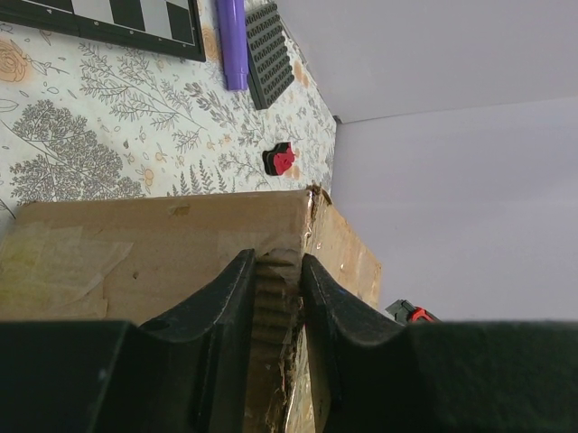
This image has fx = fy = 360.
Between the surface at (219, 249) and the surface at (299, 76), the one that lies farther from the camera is the surface at (299, 76).
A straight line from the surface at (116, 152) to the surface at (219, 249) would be 8.5 inches long.
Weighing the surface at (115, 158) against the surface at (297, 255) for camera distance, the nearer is the surface at (297, 255).
